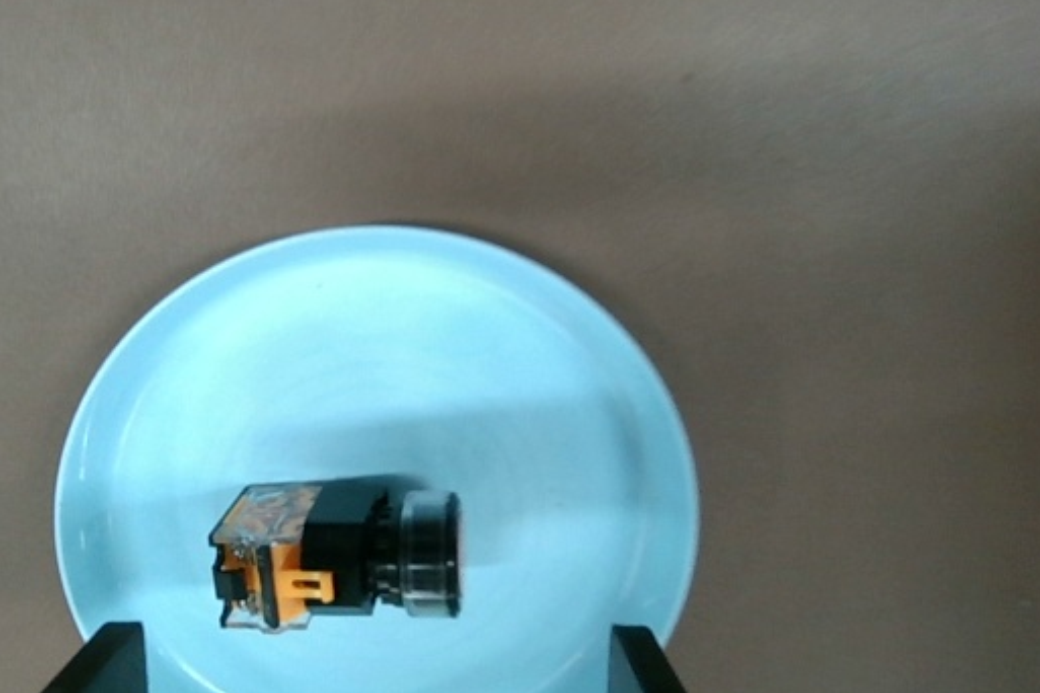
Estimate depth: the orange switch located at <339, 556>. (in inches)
It's about 8.2 inches away.
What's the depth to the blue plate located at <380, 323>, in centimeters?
The depth is 22.5 centimeters.
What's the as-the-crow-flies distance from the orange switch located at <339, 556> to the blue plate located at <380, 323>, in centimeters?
Roughly 6.6 centimeters.
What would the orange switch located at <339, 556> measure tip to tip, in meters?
I'd put the orange switch located at <339, 556> at 0.067 meters.
